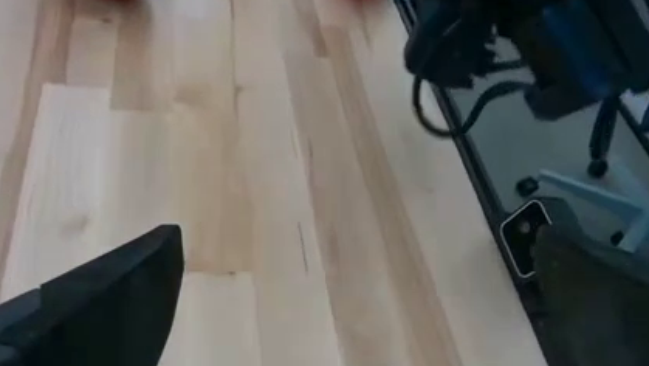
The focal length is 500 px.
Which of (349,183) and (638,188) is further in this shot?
(638,188)

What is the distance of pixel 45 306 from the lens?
0.069m

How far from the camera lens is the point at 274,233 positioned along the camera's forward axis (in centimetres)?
32.5

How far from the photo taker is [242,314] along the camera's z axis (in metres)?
0.288

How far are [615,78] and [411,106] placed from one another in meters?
0.192

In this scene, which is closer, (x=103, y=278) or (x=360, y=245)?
(x=103, y=278)

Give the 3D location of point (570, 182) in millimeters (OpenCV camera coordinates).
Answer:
(830, -4, 1698)

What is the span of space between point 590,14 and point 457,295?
7.47 inches

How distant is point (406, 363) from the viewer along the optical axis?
0.990ft

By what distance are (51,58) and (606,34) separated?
0.356 meters

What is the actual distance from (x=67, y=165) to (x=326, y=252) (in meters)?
0.171

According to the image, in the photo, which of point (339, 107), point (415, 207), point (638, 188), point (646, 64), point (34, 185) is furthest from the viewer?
point (638, 188)

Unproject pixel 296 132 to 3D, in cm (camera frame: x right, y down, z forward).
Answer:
(-2.1, -3.9, 38.2)

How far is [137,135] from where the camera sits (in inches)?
13.17

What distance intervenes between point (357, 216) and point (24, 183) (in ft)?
0.688

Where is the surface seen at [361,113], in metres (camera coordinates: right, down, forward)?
(0.031, -0.058, 0.417)

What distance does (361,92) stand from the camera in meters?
0.433

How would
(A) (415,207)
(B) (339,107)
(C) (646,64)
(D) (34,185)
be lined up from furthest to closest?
(B) (339,107) → (A) (415,207) → (D) (34,185) → (C) (646,64)

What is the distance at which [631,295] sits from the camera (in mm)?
80

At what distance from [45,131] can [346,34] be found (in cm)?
27.9

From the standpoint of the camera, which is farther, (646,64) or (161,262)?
(646,64)

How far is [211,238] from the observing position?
0.309 m

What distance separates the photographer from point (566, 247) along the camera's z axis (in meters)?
0.097
